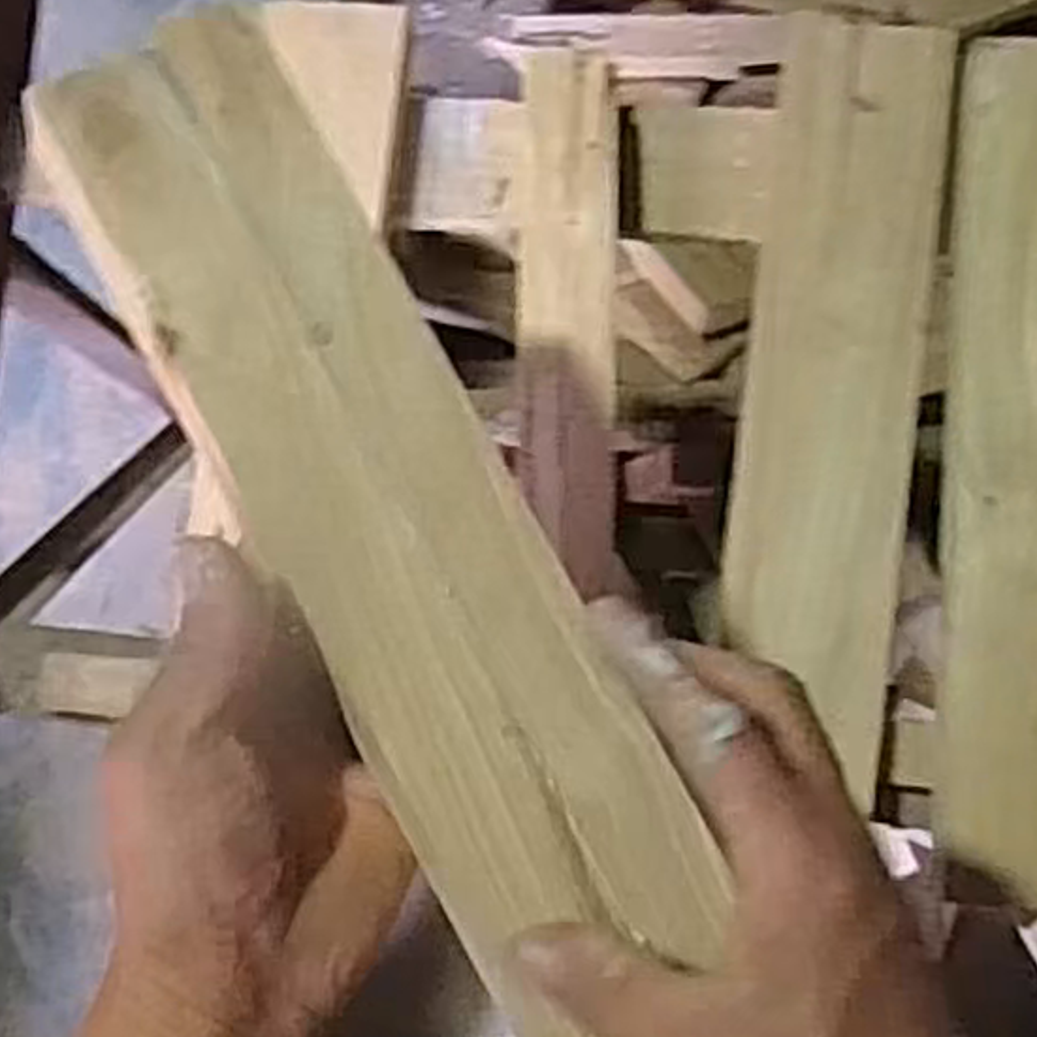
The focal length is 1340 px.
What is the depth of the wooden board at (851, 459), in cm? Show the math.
Edge pixels: (942, 31), (856, 802)
Actual size: about 35.5 cm
Size in pixels = sqrt((942 - 856)^2 + (802 - 31)^2) = 776 px
Distance from the camera = focal length * actual size / size in pixels = 1340 * 35.5 / 776 = 61.3 cm
